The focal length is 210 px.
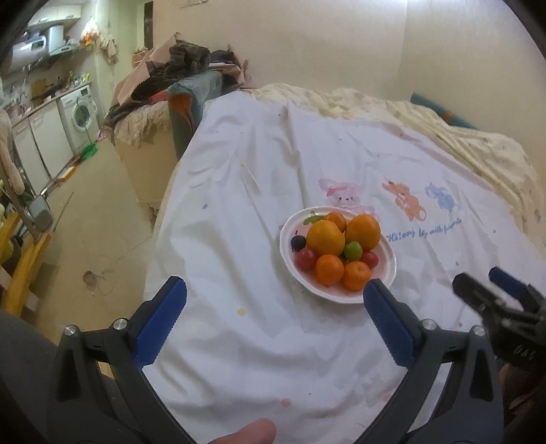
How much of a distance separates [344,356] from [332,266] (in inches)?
4.88

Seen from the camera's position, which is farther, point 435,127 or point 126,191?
point 126,191

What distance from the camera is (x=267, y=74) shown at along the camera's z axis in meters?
1.29

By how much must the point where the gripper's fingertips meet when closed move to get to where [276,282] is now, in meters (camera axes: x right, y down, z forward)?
(0.003, 0.051, 0.147)

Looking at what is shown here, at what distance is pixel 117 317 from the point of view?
0.61 metres

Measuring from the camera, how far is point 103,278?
2.336 ft

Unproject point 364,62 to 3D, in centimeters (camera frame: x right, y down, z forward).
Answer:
(74.7, -129.6, 126.2)

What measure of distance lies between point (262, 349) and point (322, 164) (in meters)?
0.45

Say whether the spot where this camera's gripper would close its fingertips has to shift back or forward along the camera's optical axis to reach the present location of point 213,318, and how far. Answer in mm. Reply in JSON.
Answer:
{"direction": "forward", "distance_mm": 85}

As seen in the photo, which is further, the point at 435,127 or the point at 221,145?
the point at 435,127

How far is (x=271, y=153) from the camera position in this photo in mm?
517

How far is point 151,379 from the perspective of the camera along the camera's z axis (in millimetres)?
154

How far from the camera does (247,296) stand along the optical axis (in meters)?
0.25

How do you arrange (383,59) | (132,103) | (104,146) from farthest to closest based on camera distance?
(104,146), (383,59), (132,103)

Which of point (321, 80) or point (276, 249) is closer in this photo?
point (276, 249)

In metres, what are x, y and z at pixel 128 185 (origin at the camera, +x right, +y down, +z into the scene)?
(-0.987, -0.231, 1.159)

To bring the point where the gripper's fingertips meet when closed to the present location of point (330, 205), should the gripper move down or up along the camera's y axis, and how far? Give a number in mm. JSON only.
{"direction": "up", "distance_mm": 63}

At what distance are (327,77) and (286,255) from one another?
64.61 inches

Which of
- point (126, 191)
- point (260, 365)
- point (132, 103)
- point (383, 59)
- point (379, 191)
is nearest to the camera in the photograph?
point (260, 365)

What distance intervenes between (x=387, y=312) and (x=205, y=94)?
0.62m

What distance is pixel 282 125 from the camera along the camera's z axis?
64.4 centimetres

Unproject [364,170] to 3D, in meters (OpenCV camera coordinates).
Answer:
(0.238, -0.130, 0.511)

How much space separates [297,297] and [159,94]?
0.78 metres

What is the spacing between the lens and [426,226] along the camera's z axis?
38.3 centimetres

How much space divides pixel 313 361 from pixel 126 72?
2.52 metres

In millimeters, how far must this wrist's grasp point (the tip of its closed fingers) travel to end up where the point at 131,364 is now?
99

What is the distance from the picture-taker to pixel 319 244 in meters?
0.30
